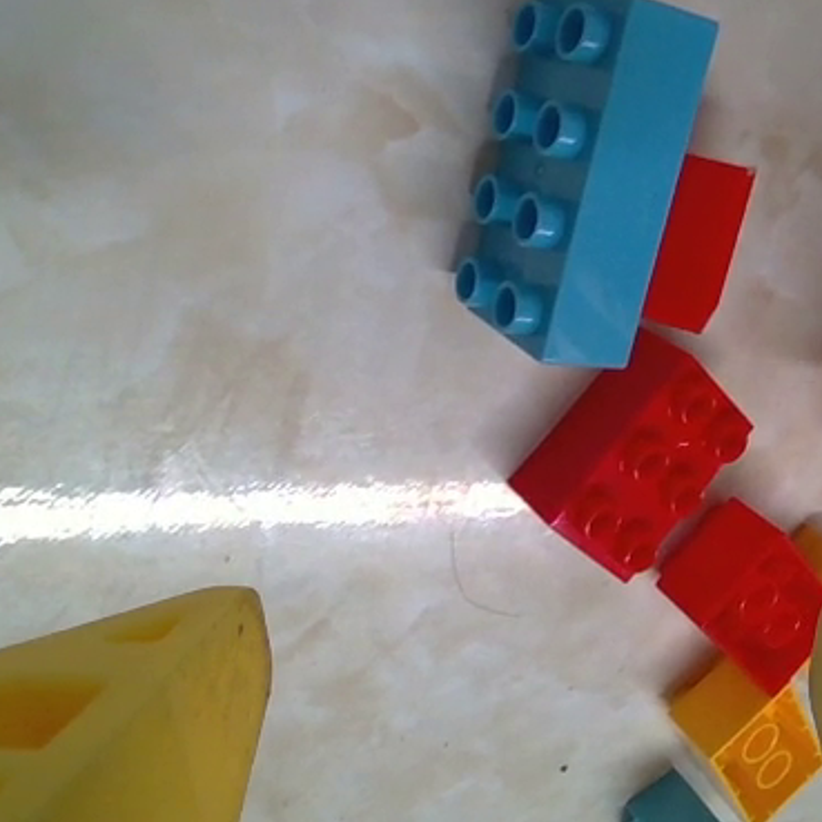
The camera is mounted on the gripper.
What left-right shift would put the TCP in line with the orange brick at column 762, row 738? I'd say 6.3 cm right.
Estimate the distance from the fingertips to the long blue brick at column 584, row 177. Something like 7.9 cm.
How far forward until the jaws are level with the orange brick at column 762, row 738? 10.1 cm forward.
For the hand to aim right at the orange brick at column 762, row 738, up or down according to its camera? Looks like down.
